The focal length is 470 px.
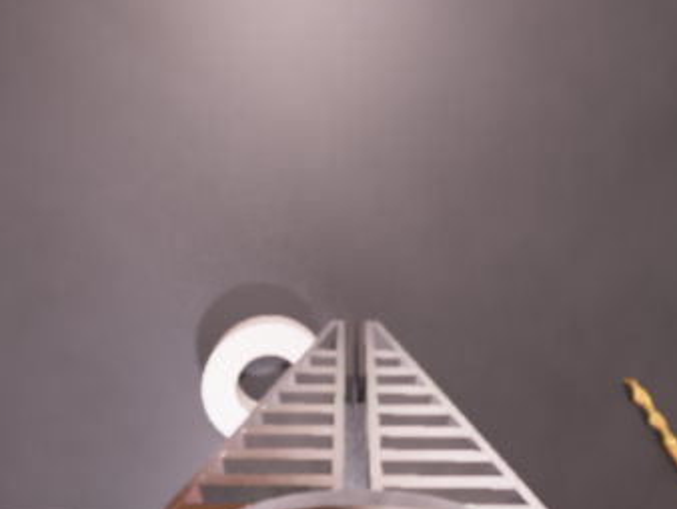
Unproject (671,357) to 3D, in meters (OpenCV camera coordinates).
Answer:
(0.202, 0.063, 0.278)

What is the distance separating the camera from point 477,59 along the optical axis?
0.248 meters

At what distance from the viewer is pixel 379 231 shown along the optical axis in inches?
9.68

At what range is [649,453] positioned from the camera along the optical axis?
280 mm

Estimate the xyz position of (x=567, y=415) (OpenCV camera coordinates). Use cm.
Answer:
(13.4, 9.5, 27.0)

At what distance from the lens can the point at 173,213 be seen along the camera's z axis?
230mm

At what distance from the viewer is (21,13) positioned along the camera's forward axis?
21.5 centimetres

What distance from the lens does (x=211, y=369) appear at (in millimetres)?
219

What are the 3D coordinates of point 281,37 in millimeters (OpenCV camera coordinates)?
(-28, -105, 232)

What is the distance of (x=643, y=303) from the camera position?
0.272m

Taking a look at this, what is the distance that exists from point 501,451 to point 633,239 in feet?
0.475

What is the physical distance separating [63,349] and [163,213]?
8.0 cm

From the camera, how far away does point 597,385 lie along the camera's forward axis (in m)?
0.271

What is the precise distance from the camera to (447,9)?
0.244 metres
